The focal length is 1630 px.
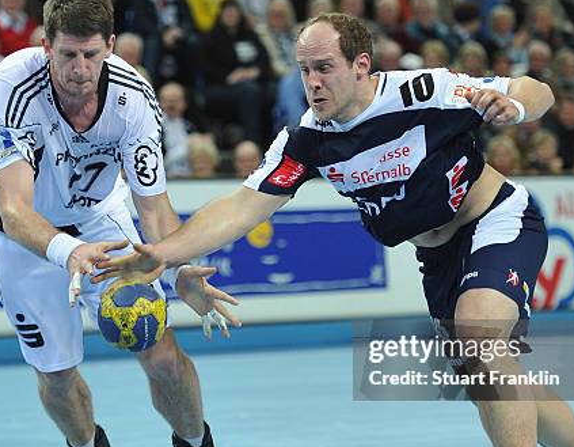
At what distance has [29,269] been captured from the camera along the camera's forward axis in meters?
7.89

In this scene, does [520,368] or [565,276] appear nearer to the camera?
[520,368]

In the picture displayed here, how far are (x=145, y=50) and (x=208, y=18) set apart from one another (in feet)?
3.75

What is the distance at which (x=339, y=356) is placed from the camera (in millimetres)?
16216

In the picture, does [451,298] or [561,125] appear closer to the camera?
[451,298]

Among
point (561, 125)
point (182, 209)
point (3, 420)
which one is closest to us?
point (3, 420)

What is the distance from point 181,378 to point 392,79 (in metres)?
1.78

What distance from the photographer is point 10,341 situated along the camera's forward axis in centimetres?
1569

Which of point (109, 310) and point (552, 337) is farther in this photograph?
point (552, 337)

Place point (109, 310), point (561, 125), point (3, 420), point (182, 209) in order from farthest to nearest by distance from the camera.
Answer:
1. point (561, 125)
2. point (182, 209)
3. point (3, 420)
4. point (109, 310)

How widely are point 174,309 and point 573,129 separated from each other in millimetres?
6305

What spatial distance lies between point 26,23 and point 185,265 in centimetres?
1043

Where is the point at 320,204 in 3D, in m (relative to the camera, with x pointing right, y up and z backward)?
(0.35, 0.20, -17.02)

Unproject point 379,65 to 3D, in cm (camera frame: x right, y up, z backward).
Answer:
(109, 186, -1926)

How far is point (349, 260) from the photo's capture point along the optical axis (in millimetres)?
17140

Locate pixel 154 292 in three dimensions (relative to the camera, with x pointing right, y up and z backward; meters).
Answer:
(-0.58, -0.30, -7.07)

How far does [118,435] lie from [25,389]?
2963 mm

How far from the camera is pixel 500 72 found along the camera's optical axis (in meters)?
20.4

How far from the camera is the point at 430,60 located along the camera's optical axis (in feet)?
63.4

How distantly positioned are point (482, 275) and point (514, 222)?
39 centimetres

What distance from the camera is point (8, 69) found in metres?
7.59

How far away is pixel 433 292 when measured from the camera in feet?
24.7

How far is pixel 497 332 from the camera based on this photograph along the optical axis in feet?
22.8
